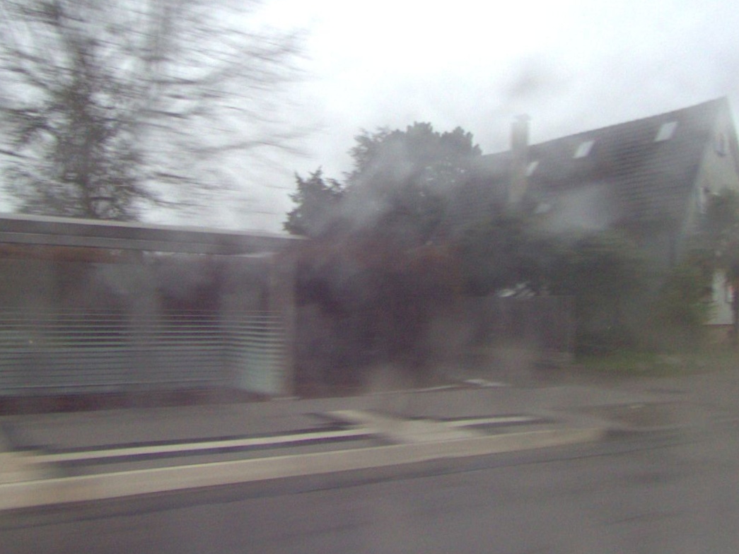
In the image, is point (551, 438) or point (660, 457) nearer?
point (660, 457)

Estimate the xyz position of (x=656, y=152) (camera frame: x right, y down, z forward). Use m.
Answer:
(11.10, -4.65, 29.11)

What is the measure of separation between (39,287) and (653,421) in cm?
877

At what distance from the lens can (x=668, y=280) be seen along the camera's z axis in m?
23.8

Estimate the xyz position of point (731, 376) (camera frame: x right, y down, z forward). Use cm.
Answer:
(815, 221, 1695)

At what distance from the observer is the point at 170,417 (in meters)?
8.72

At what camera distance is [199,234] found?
28.5ft

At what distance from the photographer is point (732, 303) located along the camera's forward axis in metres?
25.6

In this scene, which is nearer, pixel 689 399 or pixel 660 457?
pixel 660 457

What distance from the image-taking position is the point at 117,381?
29.8 feet

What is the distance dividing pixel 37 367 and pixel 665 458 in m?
7.73

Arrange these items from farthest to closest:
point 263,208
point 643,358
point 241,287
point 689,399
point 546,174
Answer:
point 546,174 > point 643,358 > point 689,399 > point 263,208 > point 241,287

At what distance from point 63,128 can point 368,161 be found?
37592 millimetres

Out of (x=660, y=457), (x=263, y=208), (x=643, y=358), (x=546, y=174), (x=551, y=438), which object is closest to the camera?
(x=660, y=457)

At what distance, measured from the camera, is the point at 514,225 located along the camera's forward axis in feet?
67.9

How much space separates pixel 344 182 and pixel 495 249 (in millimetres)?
26130

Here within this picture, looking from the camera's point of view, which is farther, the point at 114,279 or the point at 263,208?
the point at 263,208

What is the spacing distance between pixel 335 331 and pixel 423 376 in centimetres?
208

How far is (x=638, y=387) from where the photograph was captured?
45.7 ft

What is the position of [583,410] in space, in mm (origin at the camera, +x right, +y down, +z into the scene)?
(3228, 1966, 11079)

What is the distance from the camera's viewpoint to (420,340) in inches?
606

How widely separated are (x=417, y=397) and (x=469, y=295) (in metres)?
12.0

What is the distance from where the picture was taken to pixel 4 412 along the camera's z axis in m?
8.63
